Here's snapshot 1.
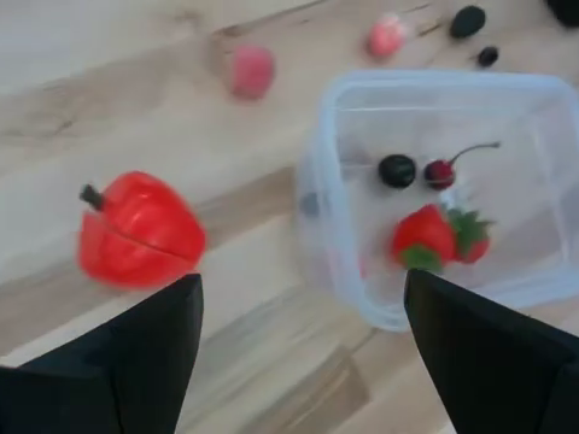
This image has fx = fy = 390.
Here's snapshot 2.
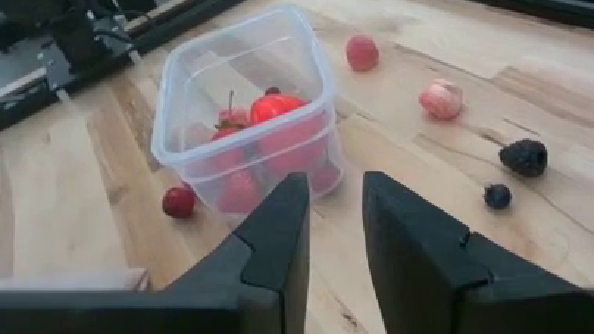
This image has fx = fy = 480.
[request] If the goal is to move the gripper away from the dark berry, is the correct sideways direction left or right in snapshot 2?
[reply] left
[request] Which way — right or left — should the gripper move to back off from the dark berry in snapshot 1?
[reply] left
